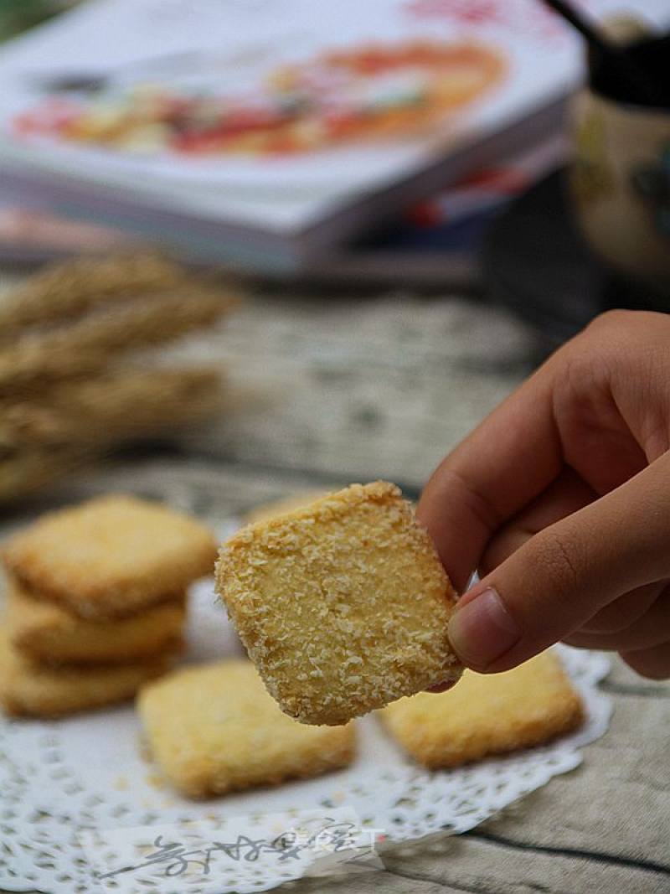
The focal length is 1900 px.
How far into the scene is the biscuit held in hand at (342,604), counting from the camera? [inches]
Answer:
14
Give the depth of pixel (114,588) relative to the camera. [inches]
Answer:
18
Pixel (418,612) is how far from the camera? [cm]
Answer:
37
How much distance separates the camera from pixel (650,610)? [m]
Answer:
0.40
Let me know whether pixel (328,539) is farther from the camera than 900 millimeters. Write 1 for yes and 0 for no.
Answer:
0
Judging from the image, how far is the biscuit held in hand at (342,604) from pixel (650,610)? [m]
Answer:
0.07
